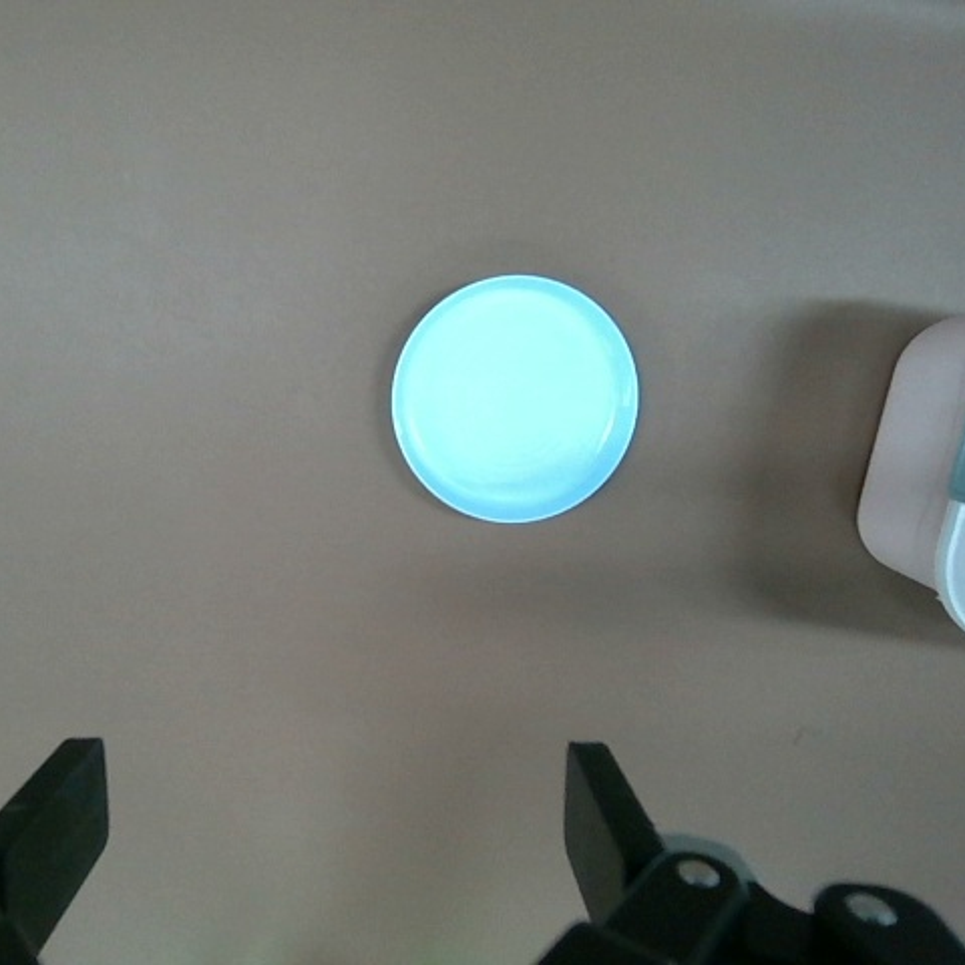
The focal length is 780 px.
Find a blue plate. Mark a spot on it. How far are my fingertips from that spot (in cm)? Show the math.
Where the fingertips would meet: at (335, 785), depth ≈ 16.4 cm
Blue plate: at (513, 391), depth ≈ 60.1 cm
Forward = object depth - fingertip depth = 60.1 - 16.4 = 43.7 cm
Right of the fingertips ≈ 11.0 cm
Down from the fingertips ≈ -13.9 cm
Straight-line distance = sqrt(forward^2 + right^2 + down^2) = sqrt(43.7^2 + 11.0^2 + (-13.9)^2) = 47.2 cm
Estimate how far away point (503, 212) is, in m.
0.583
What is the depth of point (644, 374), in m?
0.601
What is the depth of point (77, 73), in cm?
56.8
